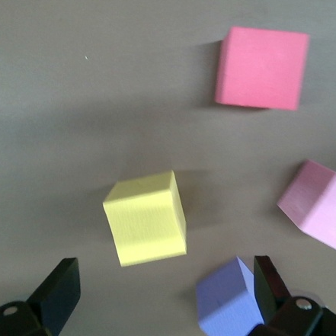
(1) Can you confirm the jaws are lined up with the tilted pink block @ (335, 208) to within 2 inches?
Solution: no
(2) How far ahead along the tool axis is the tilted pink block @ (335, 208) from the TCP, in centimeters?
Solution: 9.4 centimeters
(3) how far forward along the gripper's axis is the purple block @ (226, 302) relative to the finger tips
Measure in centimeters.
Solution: 10.7 centimeters
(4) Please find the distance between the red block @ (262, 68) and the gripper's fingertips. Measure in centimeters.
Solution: 16.0 centimeters
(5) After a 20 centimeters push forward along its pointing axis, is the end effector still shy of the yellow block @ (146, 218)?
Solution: no
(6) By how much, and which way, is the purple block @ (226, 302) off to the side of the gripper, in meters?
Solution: right 0.051 meters
